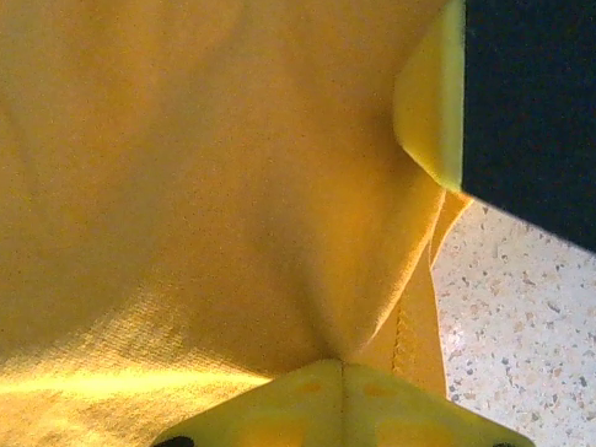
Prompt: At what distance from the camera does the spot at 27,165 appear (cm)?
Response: It's about 13.6 cm away.

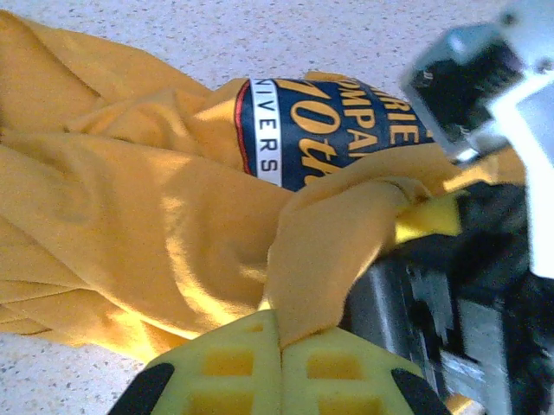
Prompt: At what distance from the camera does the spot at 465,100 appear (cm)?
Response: It's about 9.7 cm away.

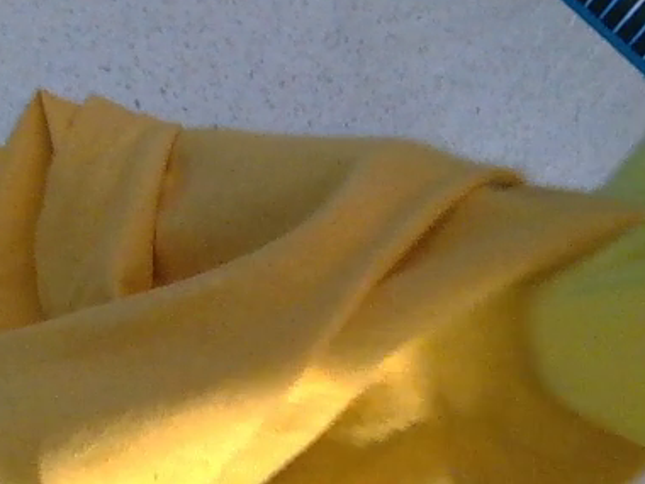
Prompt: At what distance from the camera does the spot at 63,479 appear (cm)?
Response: It's about 9.7 cm away.

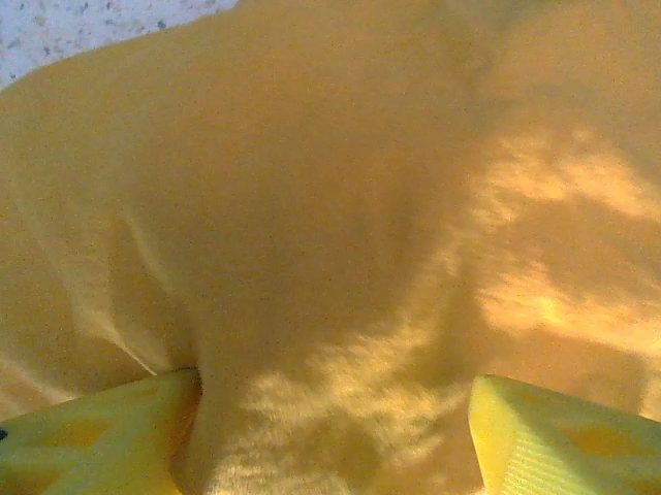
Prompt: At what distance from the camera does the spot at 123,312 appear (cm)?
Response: It's about 8.7 cm away.

